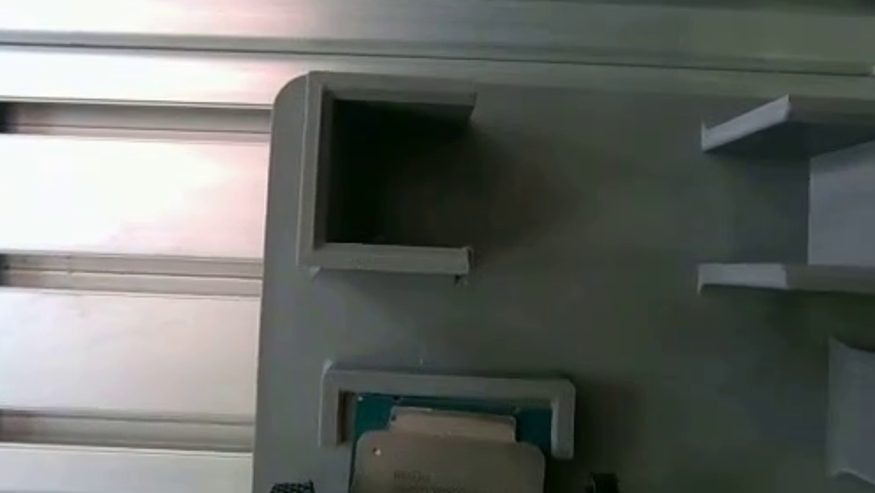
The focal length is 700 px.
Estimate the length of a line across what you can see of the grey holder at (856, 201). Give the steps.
Physical span ≈ 3.7 cm
Edges: (824, 292), (830, 101)
Span in the image = √((830 - 824)² + (292 - 101)²) = 191 px
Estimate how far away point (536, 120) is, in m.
0.174
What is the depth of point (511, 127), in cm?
17.4
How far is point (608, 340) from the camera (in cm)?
17.2
